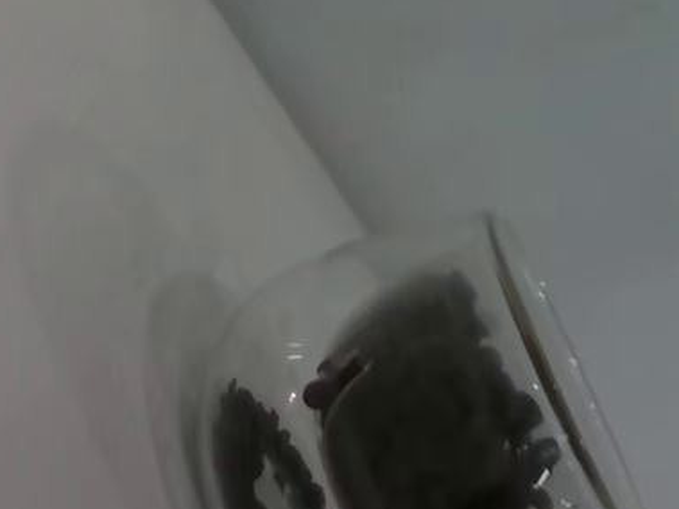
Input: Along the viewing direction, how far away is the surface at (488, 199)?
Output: 52.0 centimetres
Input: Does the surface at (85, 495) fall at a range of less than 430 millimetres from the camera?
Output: yes
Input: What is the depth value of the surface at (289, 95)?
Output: 47.3 centimetres
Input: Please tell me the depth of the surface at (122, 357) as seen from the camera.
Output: 21.9 centimetres
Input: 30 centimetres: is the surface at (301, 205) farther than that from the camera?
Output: yes
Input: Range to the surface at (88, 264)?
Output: 22.3 centimetres
